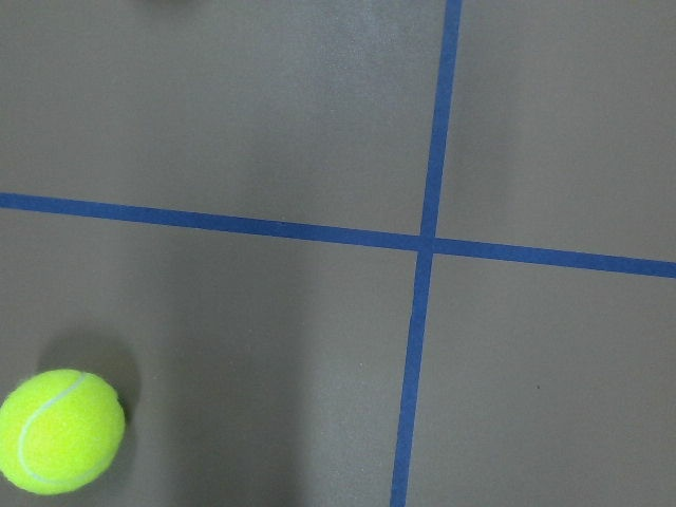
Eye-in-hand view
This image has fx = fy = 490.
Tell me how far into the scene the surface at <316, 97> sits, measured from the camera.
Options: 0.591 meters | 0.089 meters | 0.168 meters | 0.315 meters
0.315 meters
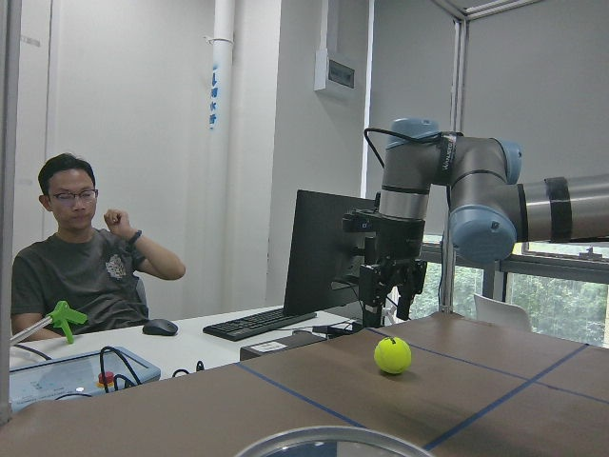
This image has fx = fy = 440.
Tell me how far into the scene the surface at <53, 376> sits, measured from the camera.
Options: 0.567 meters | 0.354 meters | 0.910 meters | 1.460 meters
0.910 meters
